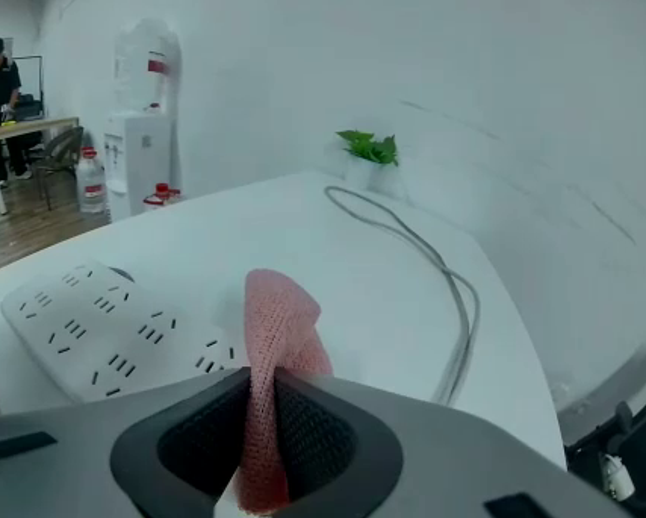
### For the spot at (144, 120) and the spot at (132, 268), how much farther from the camera is the first (meters)? Reply in plain English.
by 0.624 m

### Is it the spot at (150, 337) or the spot at (206, 97) that's farther from the camera? Reply in plain English.
That's the spot at (206, 97).

### What is the direct line distance between the spot at (144, 120) and the spot at (182, 368) (meters)? Reply in plain English.
About 1.289 m, straight-line.

### I'm trying to figure out if the spot at (182, 368) or the spot at (133, 191) is closer to the camera. Which? Reply in plain English.
That would be the spot at (182, 368).

